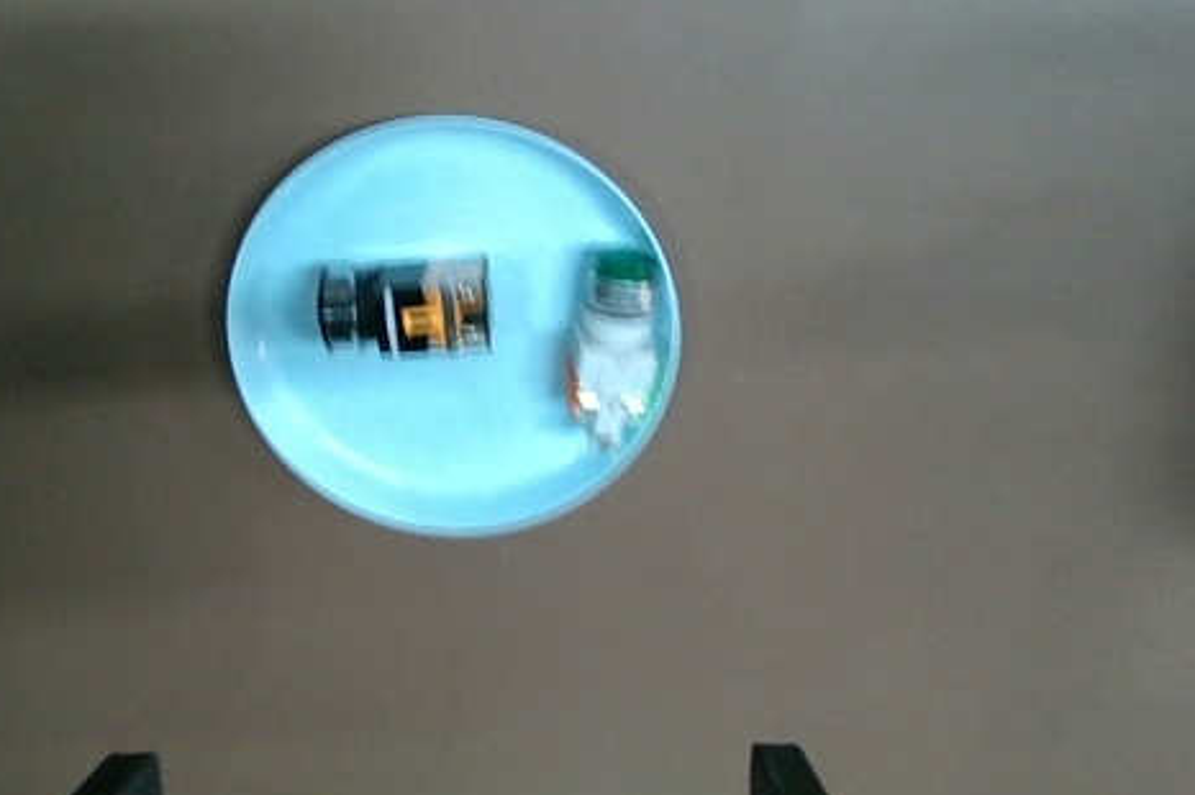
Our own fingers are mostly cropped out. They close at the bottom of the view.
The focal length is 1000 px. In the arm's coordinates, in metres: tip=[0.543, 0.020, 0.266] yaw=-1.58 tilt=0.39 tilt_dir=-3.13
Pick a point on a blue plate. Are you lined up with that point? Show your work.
Blue plate: pixel (337, 460)
Going straight down, the gripper lands at: (492, 239)
Gap right in the image ≈ -0.072 m
Gap up in the image ≈ -0.099 m
Image right, in the arm's axes = (cos(yaw), sin(yaw)) = (cos(-1.58), sin(-1.58)) = (-0.009, -1.000)
Image up, in the arm's axes = (-sin(yaw), cos(yaw)) = (1.000, -0.009)
Move = gap right × image right + gap up × image up = -0.072 × (-0.009, -1.000) + (-0.099) × (1.000, -0.009) = (-0.098, 0.073) m
Goal = tip + move = (0.543, 0.020) + (-0.098, 0.073) = (0.445, 0.093) m
Distance to move = √((-0.098)² + 0.073²) = 0.122 m
Lined up (within 0.02 m)? 0.122 ≥ 0.02, so no
